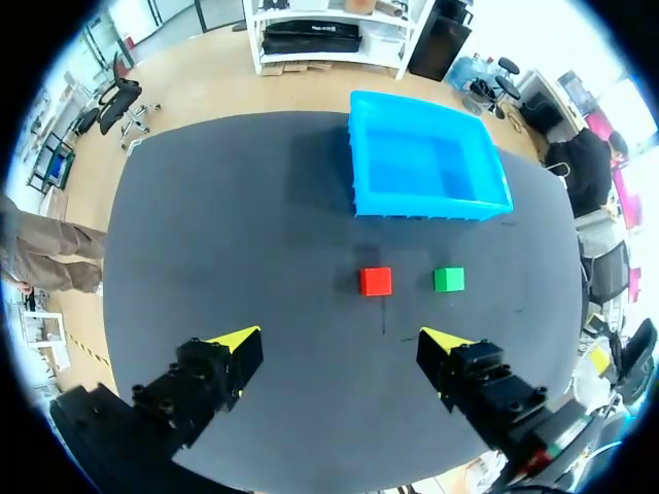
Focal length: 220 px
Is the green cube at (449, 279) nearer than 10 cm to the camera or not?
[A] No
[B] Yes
A
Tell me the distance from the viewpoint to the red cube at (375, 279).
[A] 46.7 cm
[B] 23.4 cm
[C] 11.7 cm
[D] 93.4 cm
B
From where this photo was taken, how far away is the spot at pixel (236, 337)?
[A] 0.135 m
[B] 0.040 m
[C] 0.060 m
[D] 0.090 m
D
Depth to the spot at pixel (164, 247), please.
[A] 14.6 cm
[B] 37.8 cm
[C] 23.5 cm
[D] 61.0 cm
C
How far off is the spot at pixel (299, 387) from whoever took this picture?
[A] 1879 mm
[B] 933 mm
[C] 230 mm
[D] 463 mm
C
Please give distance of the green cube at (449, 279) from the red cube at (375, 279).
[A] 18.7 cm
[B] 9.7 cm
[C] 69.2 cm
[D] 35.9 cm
B
